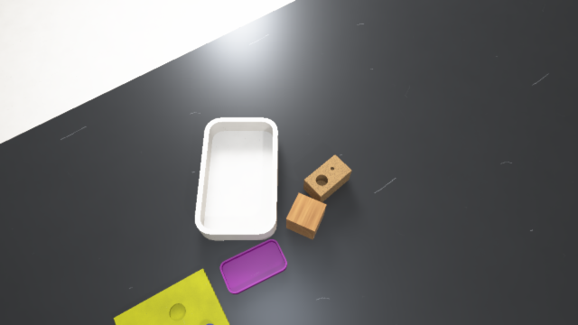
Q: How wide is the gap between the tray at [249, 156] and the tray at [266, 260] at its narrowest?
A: 5 millimetres.
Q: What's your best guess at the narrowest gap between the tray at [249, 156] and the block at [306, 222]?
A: 15 millimetres.
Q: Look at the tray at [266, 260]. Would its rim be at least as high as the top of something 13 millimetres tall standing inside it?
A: No.
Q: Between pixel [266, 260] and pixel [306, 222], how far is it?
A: 82 millimetres.
